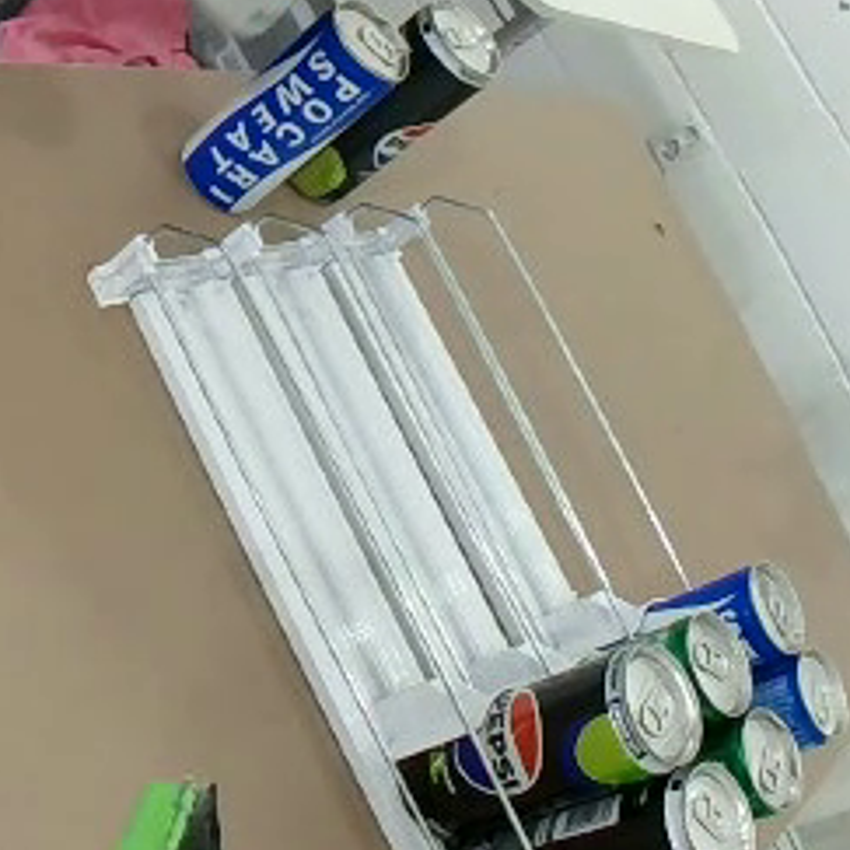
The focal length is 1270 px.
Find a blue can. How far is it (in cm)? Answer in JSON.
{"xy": [341, 68], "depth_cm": 60.6}
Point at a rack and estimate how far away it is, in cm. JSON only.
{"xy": [418, 582], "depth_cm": 64.6}
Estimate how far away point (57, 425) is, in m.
0.543
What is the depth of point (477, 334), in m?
0.785
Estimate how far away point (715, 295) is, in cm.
110.1
